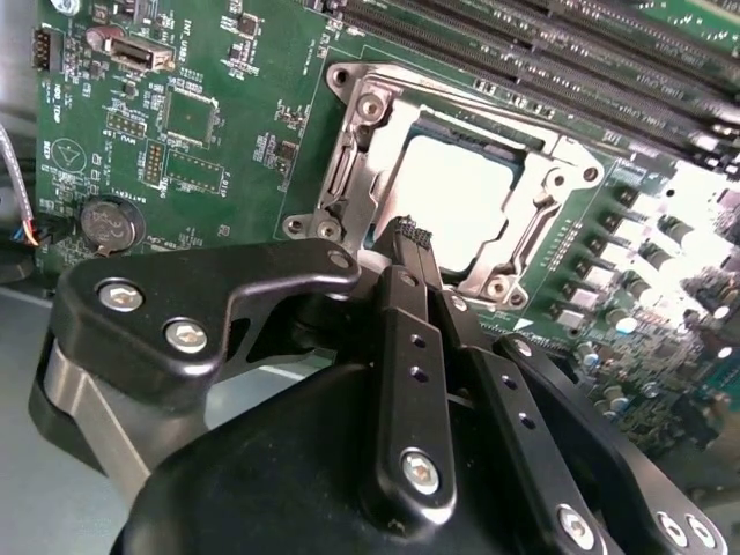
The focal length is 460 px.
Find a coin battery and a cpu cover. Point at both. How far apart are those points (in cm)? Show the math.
Coin battery: at (108, 222), depth ≈ 17.0 cm
Cpu cover: at (353, 172), depth ≈ 16.0 cm
Offset in the image plane ≈ 9.3 cm
Depth offset = 17.0 - 16.0 = 1.0 cm
Distance = √(offset in the image plane² + depth offset²) = √(9.3² + 1.0²) = 9.4 cm
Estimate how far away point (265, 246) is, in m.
0.105
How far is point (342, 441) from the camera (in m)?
0.073
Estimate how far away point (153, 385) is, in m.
0.068
